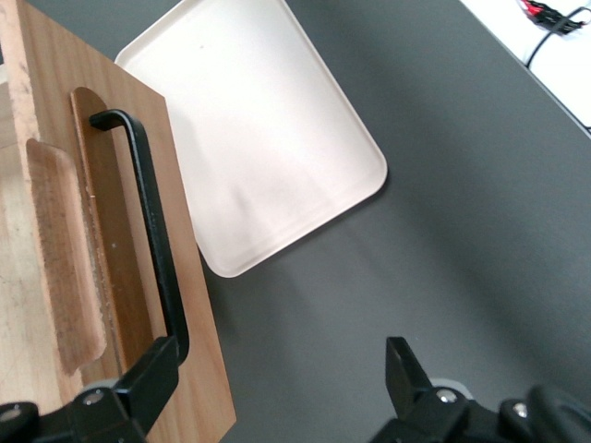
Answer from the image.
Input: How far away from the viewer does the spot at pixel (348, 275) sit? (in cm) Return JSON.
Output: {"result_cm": 44.6}
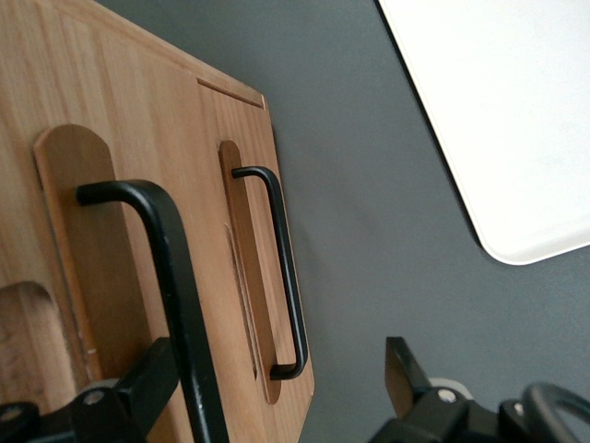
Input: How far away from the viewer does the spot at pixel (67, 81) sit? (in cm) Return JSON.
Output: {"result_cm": 12.9}
